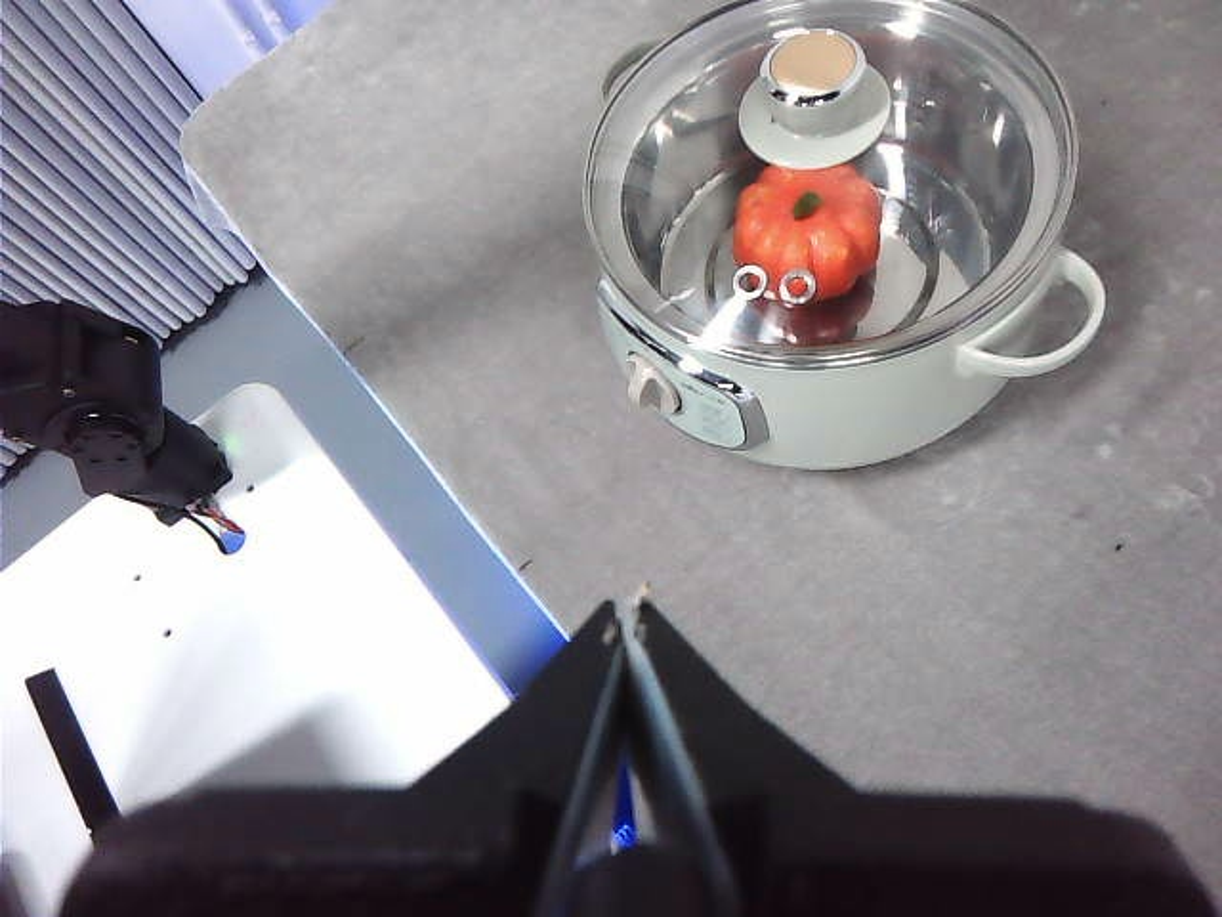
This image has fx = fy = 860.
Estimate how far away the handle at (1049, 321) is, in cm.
39.7
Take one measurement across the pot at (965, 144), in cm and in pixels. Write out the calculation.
Actual span ≈ 22.5 cm
Edges: (601, 269), (1071, 186)
Span in pixels = sqrt((1071 - 601)^2 + (269 - 186)^2) = 477 px
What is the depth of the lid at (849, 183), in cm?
42.4
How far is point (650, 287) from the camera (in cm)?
43.7
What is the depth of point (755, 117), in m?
0.41
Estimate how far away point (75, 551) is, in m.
0.59
